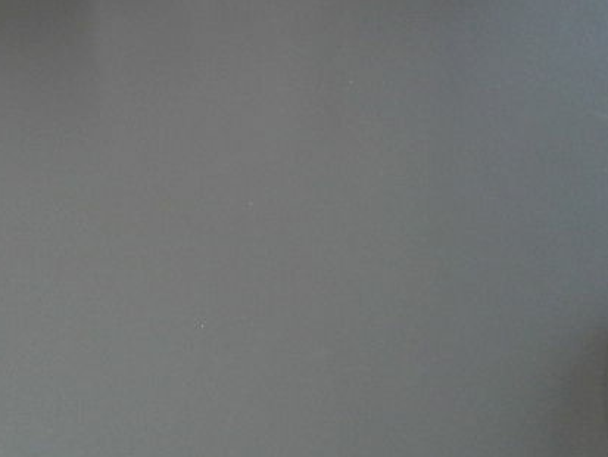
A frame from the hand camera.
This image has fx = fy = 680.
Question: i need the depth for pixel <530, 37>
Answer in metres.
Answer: The camera sees pixel <530, 37> at a depth of 0.351 metres.

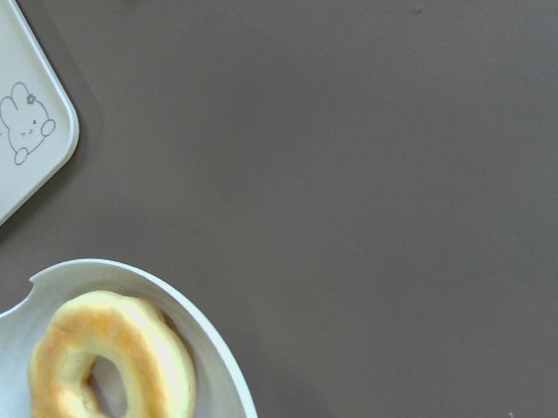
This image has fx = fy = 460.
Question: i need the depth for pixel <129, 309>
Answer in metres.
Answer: The camera sees pixel <129, 309> at a depth of 0.233 metres.

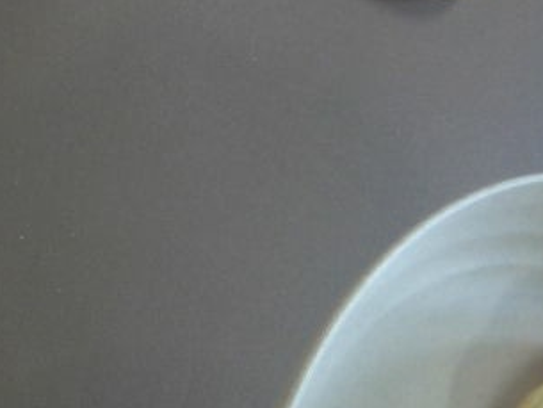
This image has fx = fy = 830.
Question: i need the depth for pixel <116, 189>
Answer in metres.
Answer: The camera sees pixel <116, 189> at a depth of 0.266 metres.

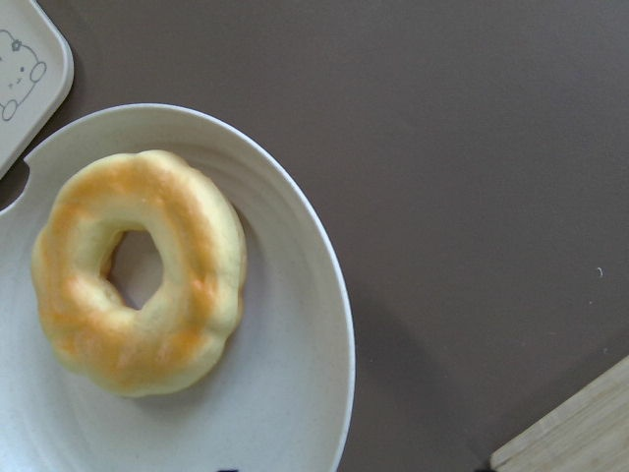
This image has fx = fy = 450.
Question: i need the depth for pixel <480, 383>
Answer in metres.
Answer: The camera sees pixel <480, 383> at a depth of 0.256 metres.

